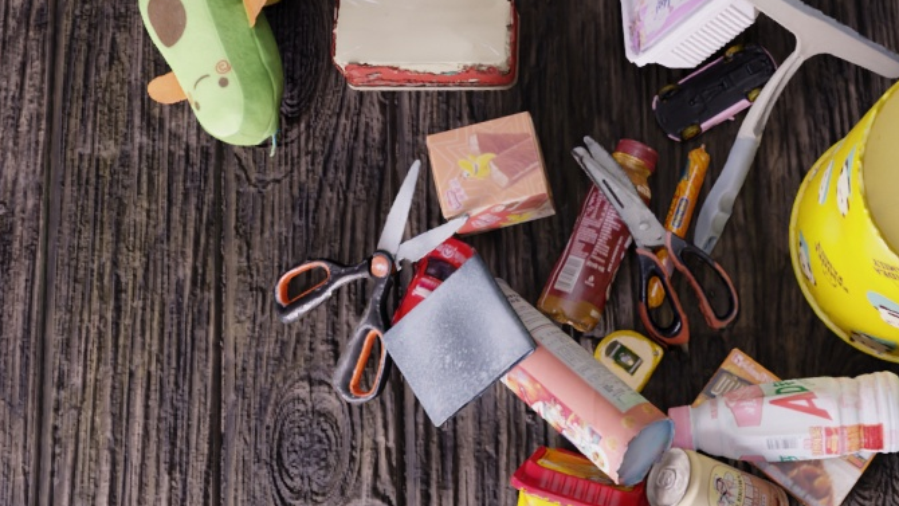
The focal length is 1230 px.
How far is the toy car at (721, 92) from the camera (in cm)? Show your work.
Edge pixels: (659, 126), (772, 57)
Real size parallel to the image plane: about 12.4 cm
Size in the image = sqrt((772 - 659)^2 + (126 - 57)^2) = 132 px
Depth = focal length * real size / size in the image = 1230 * 12.4 / 132 = 115.5 cm
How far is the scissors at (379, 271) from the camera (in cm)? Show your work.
Edge pixels: (275, 298), (421, 172)
Real size parallel to the image plane: about 17.1 cm
Size in the image = sqrt((421 - 275)^2 + (298 - 172)^2) = 193 px
Depth = focal length * real size / size in the image = 1230 * 17.1 / 193 = 109.0 cm
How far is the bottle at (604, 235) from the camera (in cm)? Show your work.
Edge pixels: (644, 144), (562, 325)
Real size parallel to the image plane: about 18.0 cm
Size in the image = sqrt((644 - 562)^2 + (325 - 144)^2) = 199 px
Depth = focal length * real size / size in the image = 1230 * 18.0 / 199 = 111.3 cm
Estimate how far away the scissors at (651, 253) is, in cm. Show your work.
Edge pixels: (591, 138), (681, 346)
Real size parallel to the image plane: about 20.0 cm
Size in the image = sqrt((681 - 591)^2 + (346 - 138)^2) = 227 px
Depth = focal length * real size / size in the image = 1230 * 20.0 / 227 = 108.4 cm
